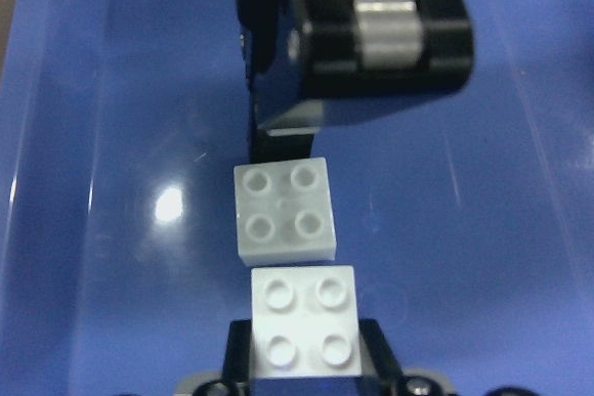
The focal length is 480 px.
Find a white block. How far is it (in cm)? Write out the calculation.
Pixel: (305, 328)
Edge pixels: (304, 268), (307, 377)
Apparent span = √((307 - 304)² + (377 - 268)²) = 109 px
Actual span ≈ 3.1 cm
Depth = focal length × actual span / apparent span = 480 × 3.1 / 109 = 13.7 cm
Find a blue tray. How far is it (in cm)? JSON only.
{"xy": [100, 295], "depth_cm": 17.3}
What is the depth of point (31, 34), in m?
0.189
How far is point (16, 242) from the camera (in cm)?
15.9
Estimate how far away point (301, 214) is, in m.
0.153
